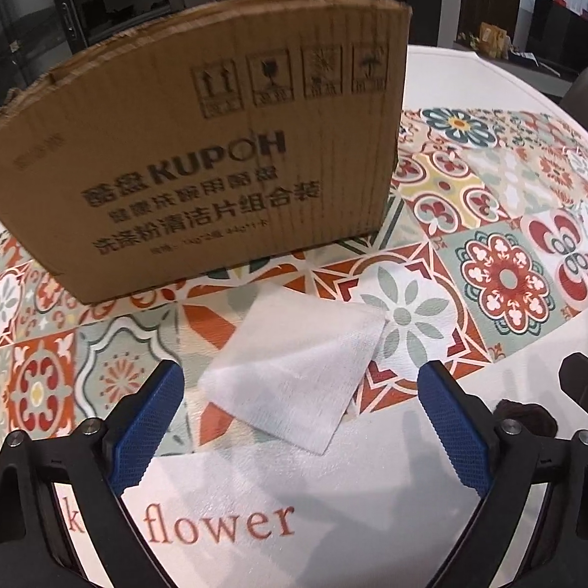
Tell me if the cardboard box near (230, 131) is up or down from the white cloth near (288, 372) in this photo. up
Is the width of the white cloth near (288, 372) too great for fingers that open to 20 cm? no
